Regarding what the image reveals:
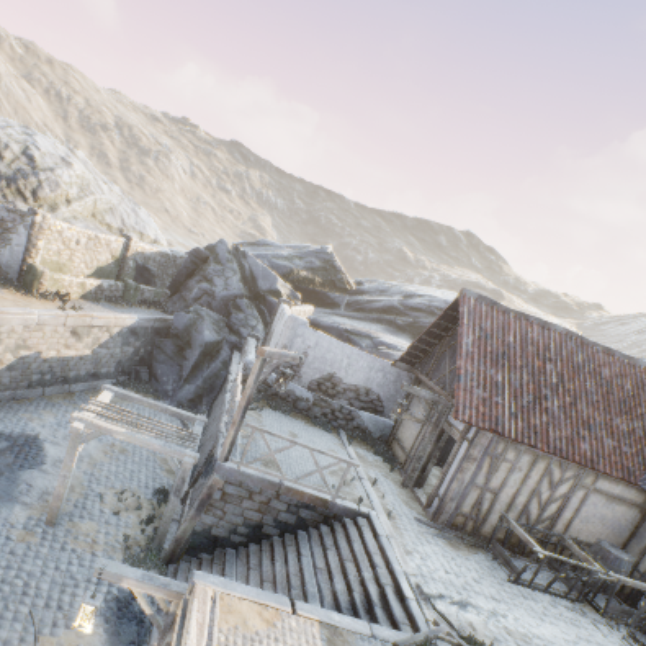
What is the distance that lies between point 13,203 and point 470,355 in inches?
925

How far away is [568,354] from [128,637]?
13.8m

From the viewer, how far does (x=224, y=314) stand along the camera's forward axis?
89.2ft

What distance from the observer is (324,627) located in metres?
7.74

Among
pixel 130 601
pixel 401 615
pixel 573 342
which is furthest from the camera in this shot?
pixel 573 342

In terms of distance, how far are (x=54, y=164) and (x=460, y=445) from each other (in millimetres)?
28482

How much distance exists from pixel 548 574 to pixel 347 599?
247 inches

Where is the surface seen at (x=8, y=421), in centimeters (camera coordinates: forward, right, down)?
(1645, -1068, 331)

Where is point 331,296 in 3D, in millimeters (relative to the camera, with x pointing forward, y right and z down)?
(34036, 357, -1465)

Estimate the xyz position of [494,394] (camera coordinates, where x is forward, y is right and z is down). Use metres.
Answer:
(14.08, 4.41, 1.96)

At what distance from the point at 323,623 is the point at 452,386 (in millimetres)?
9038

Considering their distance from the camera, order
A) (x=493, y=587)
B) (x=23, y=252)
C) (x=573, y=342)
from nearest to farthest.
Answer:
1. (x=493, y=587)
2. (x=573, y=342)
3. (x=23, y=252)

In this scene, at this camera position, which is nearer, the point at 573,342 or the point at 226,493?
the point at 226,493

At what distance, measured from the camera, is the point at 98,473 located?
15.5m

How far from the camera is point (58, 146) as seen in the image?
34.2 meters

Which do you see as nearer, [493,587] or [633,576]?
[493,587]

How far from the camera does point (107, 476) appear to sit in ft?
51.0

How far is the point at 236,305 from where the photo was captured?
27.5 metres

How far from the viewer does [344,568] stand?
1087 centimetres

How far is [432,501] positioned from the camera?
14317mm

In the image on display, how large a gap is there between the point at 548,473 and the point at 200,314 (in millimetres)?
17743

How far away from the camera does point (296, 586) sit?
10584 millimetres

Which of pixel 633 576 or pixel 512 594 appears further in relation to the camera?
pixel 633 576
